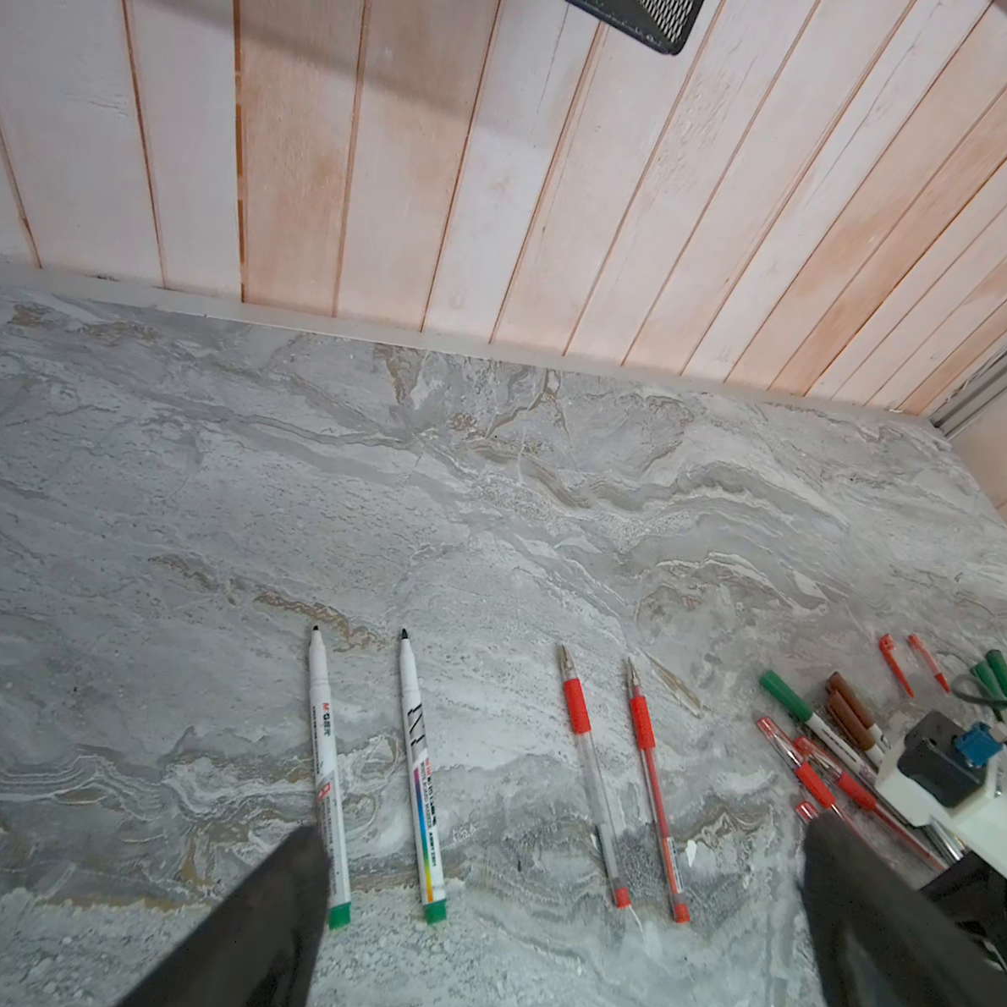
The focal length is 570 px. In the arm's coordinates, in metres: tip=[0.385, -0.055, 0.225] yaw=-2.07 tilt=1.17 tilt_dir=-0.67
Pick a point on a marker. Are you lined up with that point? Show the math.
Marker: at (420, 777)
Going straight down, the gripper lands at: (379, 956)
Offset right in the image ≈ 0.006 m
Offset up in the image ≈ 0.068 m
Image right, in the arm's axes = (cos(yaw), sin(yaw)) = (cos(-2.07), sin(-2.07)) = (-0.479, -0.878)
Image up, in the arm's axes = (-sin(yaw), cos(yaw)) = (0.878, -0.479)
Move = offset right · image right + offset up · image up = 0.006 · (-0.479, -0.878) + 0.068 · (0.878, -0.479) = (0.057, -0.038) m
Goal = tip + move = (0.385, -0.055) + (0.057, -0.038) = (0.442, -0.093) m
Distance to move = √(0.057² + (-0.038)²) = 0.069 m
Lined up (within 0.02 m)? 0.069 ≥ 0.02, so no
